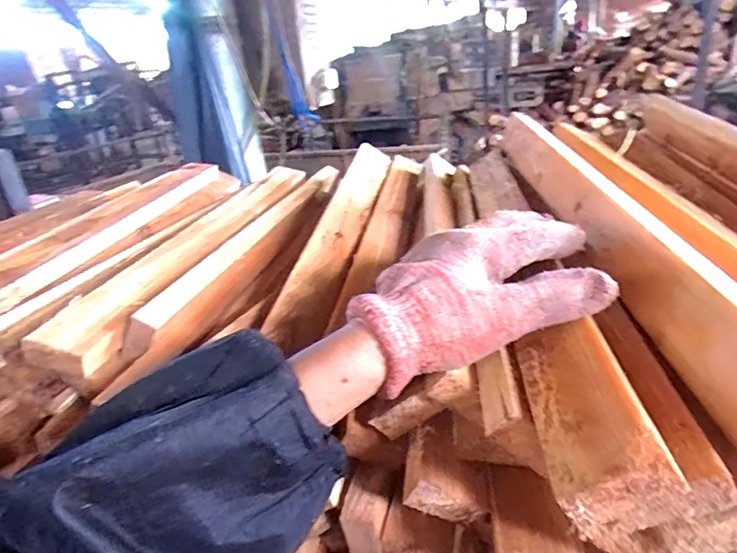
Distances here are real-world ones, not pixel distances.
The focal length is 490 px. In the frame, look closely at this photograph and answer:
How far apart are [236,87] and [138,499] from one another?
143.6 cm

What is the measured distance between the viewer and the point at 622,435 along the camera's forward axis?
0.181m

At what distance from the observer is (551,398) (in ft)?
0.719

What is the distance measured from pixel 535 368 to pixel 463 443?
2.41 inches

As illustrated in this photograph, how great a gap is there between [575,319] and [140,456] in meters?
0.212

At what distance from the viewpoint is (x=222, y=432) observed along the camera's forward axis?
213 mm

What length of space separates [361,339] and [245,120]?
147.0cm

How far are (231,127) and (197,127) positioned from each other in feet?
0.736

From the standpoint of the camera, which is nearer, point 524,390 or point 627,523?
point 627,523

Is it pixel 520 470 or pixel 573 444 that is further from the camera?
pixel 520 470

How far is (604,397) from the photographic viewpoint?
0.653 feet

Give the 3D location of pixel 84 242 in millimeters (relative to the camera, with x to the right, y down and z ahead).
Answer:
(-276, -33, 473)

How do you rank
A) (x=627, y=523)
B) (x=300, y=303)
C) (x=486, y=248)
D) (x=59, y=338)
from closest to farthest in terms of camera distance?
(x=627, y=523) → (x=486, y=248) → (x=59, y=338) → (x=300, y=303)

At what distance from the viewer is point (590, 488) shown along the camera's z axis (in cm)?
17.4

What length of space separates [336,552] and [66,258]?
353 millimetres

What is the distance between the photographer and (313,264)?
411 mm

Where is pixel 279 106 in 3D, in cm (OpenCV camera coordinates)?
(-28.8, -54.9, 157.0)

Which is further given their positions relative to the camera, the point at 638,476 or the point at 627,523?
the point at 627,523

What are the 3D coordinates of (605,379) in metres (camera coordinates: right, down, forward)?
(0.100, 0.044, 0.206)

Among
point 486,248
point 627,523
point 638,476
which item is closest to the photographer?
point 638,476

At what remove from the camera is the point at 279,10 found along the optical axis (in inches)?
55.17

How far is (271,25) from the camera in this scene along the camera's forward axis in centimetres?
132.6

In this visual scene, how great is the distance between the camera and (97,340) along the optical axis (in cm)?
31.6
